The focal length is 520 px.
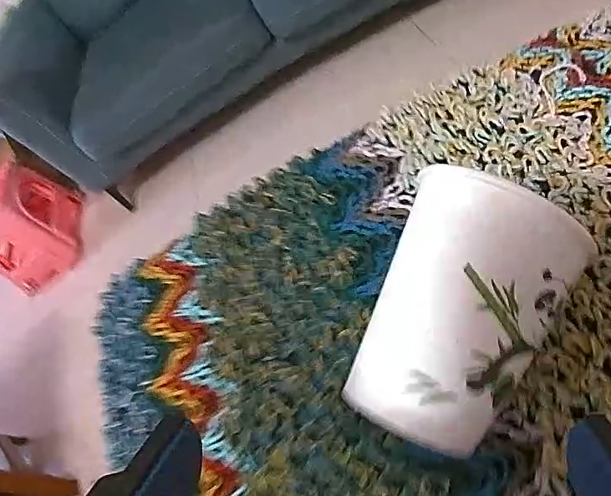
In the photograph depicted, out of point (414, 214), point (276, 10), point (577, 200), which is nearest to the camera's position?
point (414, 214)

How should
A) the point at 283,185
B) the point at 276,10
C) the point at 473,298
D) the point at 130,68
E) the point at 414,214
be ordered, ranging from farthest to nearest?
the point at 130,68
the point at 276,10
the point at 283,185
the point at 414,214
the point at 473,298

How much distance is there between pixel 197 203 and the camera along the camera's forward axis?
4.491ft

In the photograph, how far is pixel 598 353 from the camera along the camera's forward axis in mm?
172

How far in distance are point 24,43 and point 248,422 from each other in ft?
4.867

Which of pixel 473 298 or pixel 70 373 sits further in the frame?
pixel 70 373

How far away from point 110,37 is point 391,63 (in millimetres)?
868

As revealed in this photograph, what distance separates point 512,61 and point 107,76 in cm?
126.3

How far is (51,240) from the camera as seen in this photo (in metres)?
1.504

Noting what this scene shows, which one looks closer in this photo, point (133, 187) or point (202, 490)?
point (202, 490)

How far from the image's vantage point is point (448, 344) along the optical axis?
150 millimetres

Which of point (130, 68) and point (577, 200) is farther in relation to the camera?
point (130, 68)

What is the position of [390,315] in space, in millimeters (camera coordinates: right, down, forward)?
(28, 22, 165)

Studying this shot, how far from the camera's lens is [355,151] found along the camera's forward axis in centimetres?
28.3

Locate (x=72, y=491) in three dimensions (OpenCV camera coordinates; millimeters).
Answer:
(-623, 603, 1121)

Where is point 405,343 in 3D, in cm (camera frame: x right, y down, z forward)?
(3.1, 3.0, 15.6)

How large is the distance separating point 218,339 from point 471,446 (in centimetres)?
15.0

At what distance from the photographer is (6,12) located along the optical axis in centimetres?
153.6

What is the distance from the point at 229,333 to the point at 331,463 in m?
0.090

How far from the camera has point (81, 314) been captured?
4.700ft

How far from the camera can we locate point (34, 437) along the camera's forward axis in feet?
4.325

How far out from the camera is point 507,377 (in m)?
0.152

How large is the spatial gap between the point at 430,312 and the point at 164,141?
1299mm
